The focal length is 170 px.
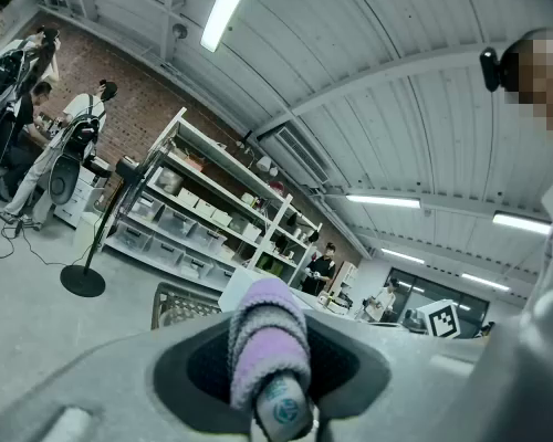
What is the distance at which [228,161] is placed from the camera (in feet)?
7.282

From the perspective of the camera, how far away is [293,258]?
3173 mm

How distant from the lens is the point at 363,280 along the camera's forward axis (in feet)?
16.842

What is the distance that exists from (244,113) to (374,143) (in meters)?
2.132

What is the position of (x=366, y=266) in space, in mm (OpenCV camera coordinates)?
(3140, 1568, 5302)

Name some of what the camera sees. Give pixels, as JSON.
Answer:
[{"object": "cloth", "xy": [268, 339]}]

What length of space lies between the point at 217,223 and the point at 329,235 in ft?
10.595

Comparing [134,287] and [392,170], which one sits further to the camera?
[392,170]

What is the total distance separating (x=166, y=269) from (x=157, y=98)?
2513 mm

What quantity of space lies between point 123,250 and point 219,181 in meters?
1.727

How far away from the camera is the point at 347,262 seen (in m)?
5.031

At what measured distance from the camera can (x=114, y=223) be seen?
56.23 inches

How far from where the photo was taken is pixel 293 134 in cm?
244.7

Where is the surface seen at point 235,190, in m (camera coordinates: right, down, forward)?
(-0.714, -0.531, 2.812)

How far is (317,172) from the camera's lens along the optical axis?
283.0 centimetres

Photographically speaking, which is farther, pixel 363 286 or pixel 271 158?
pixel 363 286

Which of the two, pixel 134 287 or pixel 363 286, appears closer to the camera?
pixel 134 287

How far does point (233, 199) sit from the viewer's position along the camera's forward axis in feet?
7.185
